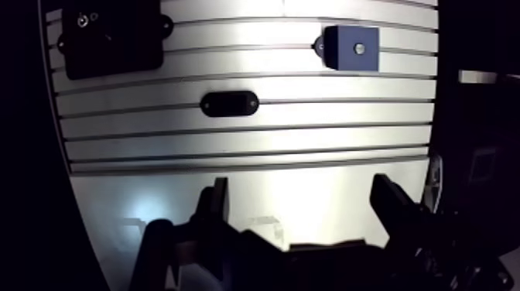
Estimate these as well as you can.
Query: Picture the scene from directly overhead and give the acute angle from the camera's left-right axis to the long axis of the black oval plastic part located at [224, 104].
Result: 0 degrees
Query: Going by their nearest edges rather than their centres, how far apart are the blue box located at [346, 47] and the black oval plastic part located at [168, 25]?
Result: 10.3 inches
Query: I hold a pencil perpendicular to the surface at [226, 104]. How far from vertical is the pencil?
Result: 20 degrees
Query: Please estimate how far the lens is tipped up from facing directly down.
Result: 18 degrees
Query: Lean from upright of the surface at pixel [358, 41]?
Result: 88 degrees
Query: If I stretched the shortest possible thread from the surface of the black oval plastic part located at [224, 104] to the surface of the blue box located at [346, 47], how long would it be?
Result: 5.3 inches
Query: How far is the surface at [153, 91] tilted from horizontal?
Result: 0 degrees
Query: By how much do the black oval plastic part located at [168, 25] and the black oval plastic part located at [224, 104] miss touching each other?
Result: 5.0 inches
